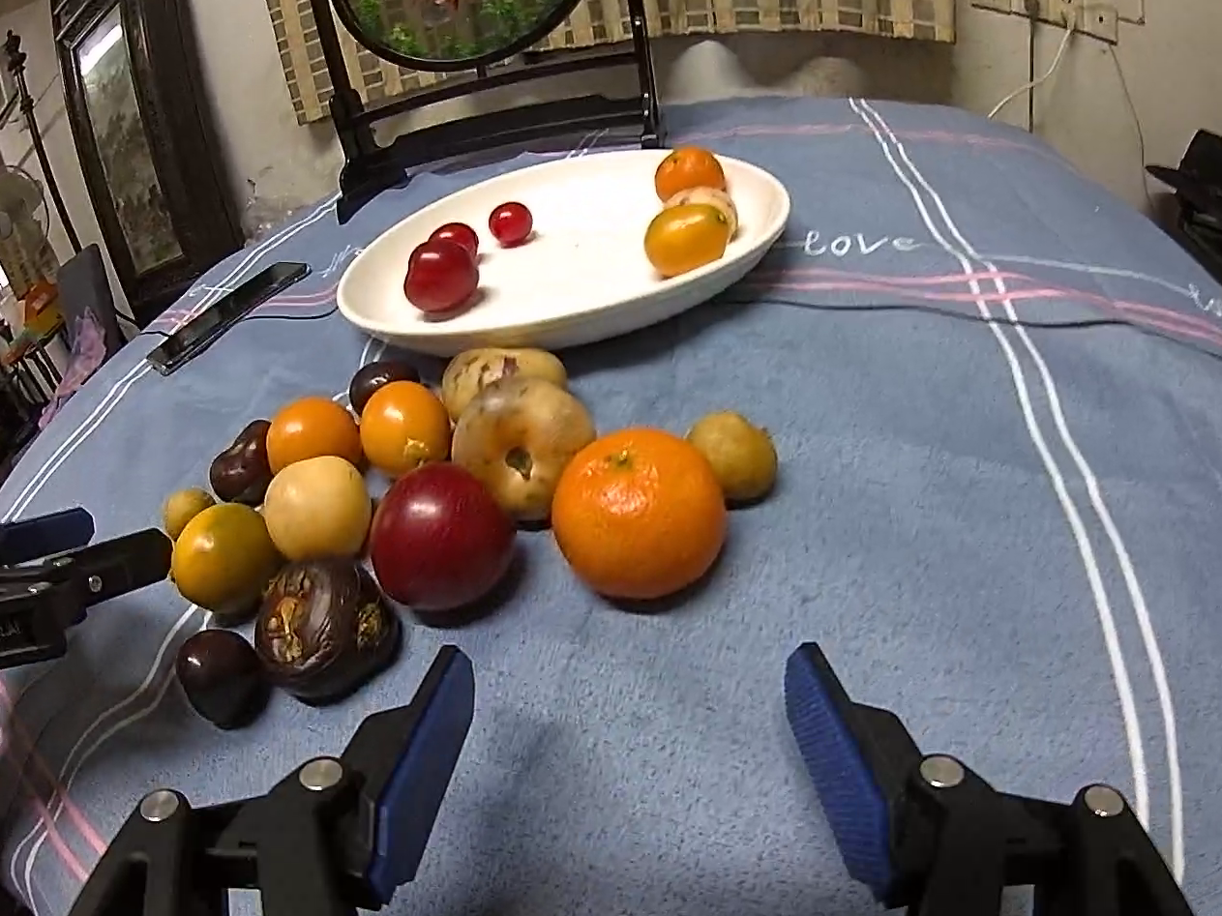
[request] To tow the yellow fruit at (x=739, y=451) farther from the pale fruit at (x=314, y=503), which way should the robot drag it, right or left?
1) left
2) right
[reply] 2) right
[request] After a quarter turn counterclockwise, is the pale fruit at (x=314, y=503) below or above the orange at (x=638, y=516)?
1) below
2) above
[reply] 1) below
